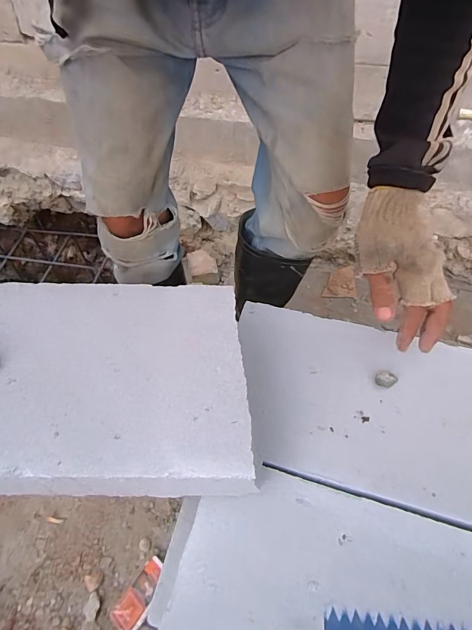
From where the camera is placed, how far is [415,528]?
0.37m

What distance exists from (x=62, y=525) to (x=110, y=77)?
0.80 m

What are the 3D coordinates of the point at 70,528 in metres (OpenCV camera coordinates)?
(-0.332, 0.428, 0.744)

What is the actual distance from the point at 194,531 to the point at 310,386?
0.654ft

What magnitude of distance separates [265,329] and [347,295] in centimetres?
98.8

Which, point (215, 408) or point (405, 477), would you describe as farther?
point (405, 477)

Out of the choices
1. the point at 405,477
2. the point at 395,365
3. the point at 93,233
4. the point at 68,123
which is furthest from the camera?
the point at 93,233

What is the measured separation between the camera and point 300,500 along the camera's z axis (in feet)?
1.26

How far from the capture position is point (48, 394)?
34.2 cm

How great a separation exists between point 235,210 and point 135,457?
1.15 meters

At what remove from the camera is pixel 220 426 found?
33.0 centimetres

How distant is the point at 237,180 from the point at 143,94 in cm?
88.4

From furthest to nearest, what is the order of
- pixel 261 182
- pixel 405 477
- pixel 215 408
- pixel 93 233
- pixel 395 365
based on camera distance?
1. pixel 93 233
2. pixel 261 182
3. pixel 395 365
4. pixel 405 477
5. pixel 215 408

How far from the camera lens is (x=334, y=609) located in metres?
0.34

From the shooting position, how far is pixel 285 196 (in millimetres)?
505

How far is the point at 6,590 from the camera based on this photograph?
69.2 cm

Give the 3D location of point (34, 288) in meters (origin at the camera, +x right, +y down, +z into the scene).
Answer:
(-0.222, -0.029, 0.404)

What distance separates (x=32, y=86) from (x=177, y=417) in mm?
1420

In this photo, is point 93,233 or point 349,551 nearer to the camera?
point 349,551

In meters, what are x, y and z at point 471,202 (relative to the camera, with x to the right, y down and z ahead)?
(0.787, -0.376, 1.242)

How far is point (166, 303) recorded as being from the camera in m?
0.40

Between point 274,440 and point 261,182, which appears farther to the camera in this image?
point 261,182

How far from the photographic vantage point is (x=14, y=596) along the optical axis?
68.7 cm
